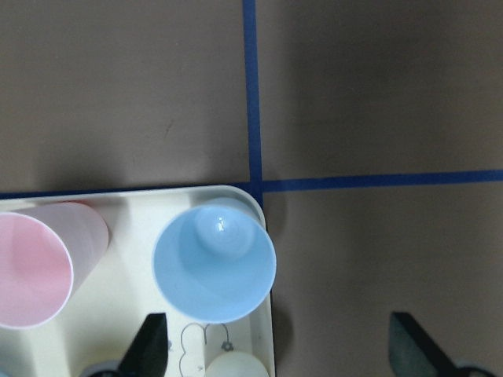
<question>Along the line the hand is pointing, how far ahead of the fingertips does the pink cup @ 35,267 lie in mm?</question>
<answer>114</answer>
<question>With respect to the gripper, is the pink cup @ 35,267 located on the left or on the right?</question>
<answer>left</answer>
